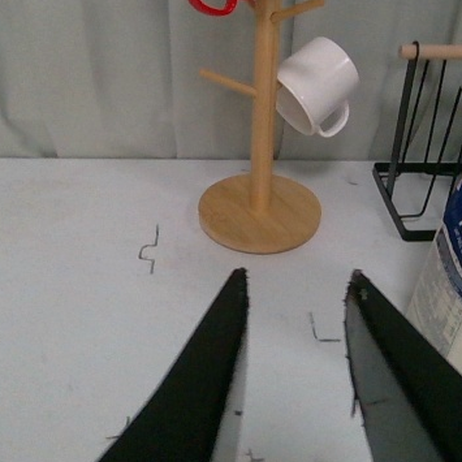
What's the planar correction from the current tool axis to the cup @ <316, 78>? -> 6.0 cm to the right / 9.7 cm down
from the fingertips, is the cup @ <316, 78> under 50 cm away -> Yes
